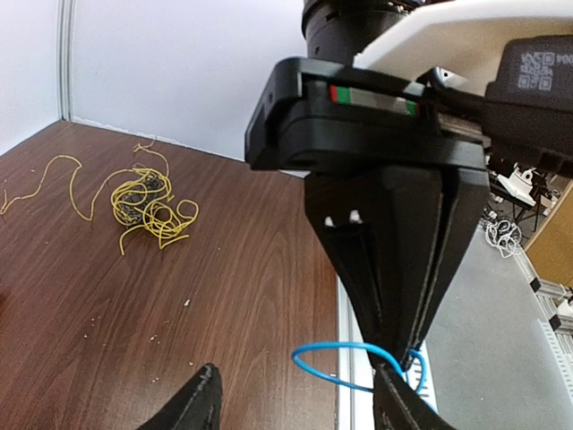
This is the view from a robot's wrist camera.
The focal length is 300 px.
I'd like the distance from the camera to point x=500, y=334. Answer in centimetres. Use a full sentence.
In camera coordinates, point x=500, y=334 has a depth of 40.4 centimetres.

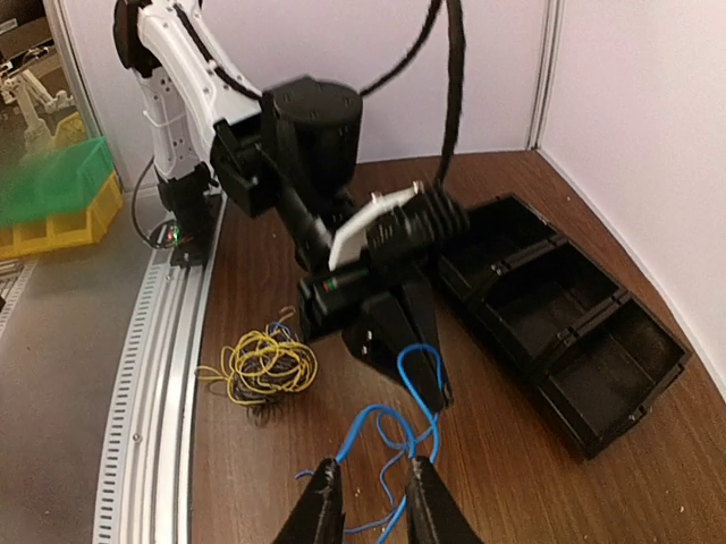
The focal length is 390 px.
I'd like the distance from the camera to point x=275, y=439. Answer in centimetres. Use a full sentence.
In camera coordinates, point x=275, y=439 has a depth of 39.1 centimetres.

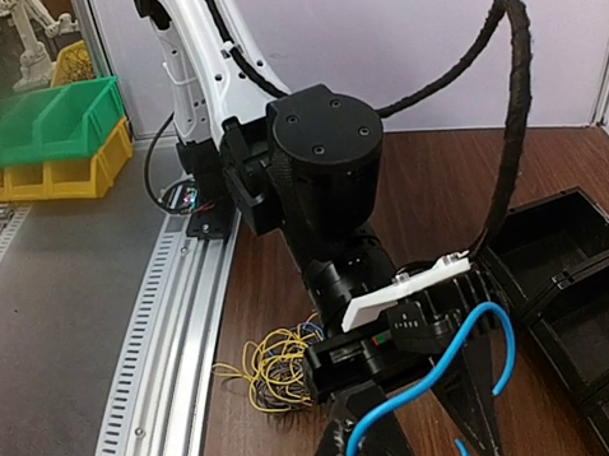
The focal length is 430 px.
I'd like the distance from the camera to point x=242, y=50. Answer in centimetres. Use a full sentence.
In camera coordinates, point x=242, y=50 has a depth of 30.0 centimetres.

